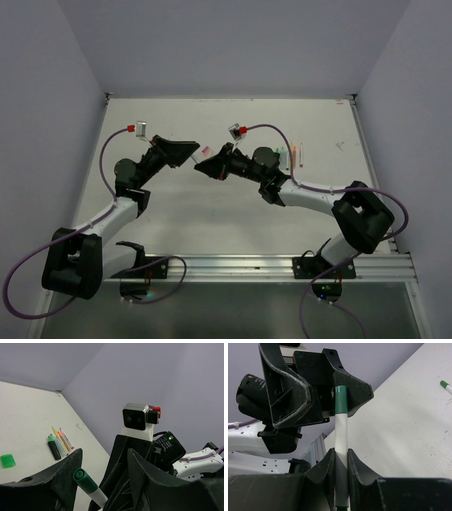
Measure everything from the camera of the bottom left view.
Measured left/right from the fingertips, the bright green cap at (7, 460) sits 10.1 in to the left.
